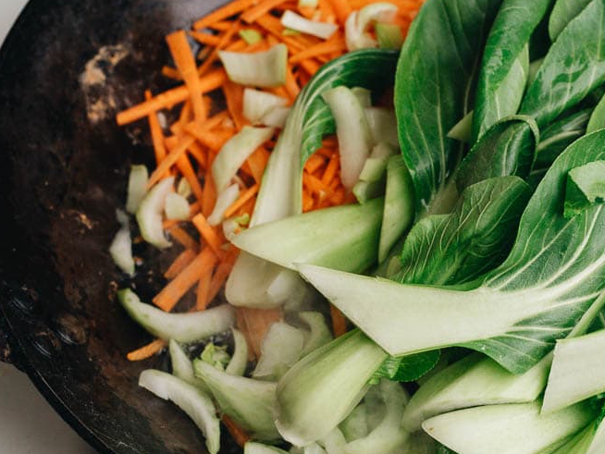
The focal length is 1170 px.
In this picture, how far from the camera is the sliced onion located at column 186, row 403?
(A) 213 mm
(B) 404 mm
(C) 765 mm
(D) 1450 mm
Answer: B
